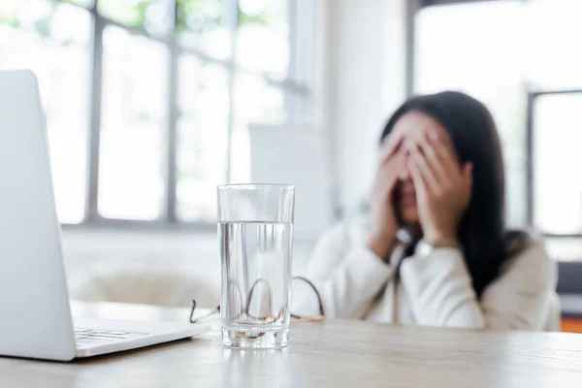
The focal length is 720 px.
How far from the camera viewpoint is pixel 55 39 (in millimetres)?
2400

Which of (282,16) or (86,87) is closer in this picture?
(86,87)

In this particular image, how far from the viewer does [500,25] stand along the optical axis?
386 cm

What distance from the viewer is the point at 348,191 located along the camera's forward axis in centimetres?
414

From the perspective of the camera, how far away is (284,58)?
4.05m

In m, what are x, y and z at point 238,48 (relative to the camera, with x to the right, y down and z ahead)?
(-0.26, -0.71, 3.50)

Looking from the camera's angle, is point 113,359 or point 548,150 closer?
point 113,359

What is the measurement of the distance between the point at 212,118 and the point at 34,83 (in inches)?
109

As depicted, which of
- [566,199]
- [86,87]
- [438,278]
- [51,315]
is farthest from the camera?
[566,199]

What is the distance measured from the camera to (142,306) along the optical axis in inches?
43.6

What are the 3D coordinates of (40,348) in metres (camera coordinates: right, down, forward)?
(-0.18, 0.11, 0.53)

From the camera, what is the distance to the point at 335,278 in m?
1.33

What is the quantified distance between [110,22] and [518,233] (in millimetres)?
1782

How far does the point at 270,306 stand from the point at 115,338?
0.14 meters

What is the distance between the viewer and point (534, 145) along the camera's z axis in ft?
12.0

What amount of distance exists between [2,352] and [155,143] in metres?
2.39

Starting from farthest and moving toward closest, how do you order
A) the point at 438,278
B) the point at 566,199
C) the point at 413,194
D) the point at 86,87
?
1. the point at 566,199
2. the point at 86,87
3. the point at 413,194
4. the point at 438,278

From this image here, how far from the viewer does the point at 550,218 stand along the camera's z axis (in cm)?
361

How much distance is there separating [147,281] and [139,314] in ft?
1.82

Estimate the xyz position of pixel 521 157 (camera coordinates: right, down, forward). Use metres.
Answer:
(1.19, -0.19, 3.70)

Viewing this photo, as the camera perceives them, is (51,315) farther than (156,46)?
No

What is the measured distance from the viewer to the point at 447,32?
4082mm

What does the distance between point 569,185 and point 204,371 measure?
3.38 m
